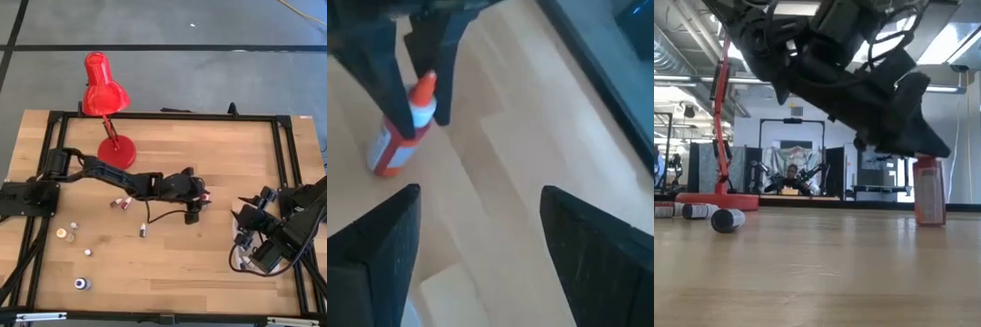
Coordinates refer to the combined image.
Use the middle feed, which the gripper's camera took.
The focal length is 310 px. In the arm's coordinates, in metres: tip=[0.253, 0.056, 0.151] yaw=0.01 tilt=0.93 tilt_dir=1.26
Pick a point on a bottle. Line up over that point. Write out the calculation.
Bottle: at (395, 143)
Where the gripper would land: (382, 271)
Offset right in the image ≈ -0.011 m, after correcting for the viewing angle (in raw pixels, the point is right of the landing spot)
Offset up in the image ≈ 0.079 m
Image right, in the arm's axes = (cos(yaw), sin(yaw)) = (cos(0.01), sin(0.01)) = (1.000, 0.010)
Image up, in the arm's axes = (-sin(yaw), cos(yaw)) = (-0.010, 1.000)
Move = offset right · image right + offset up · image up = -0.011 · (1.000, 0.010) + 0.079 · (-0.010, 1.000) = (-0.012, 0.079) m
Target = tip + move = (0.253, 0.056) + (-0.012, 0.079) = (0.241, 0.135) m
Length of the move = √((-0.012)² + 0.079²) = 0.080 m
Lined up already (within 0.02 m)? 0.080 ≥ 0.02, so no
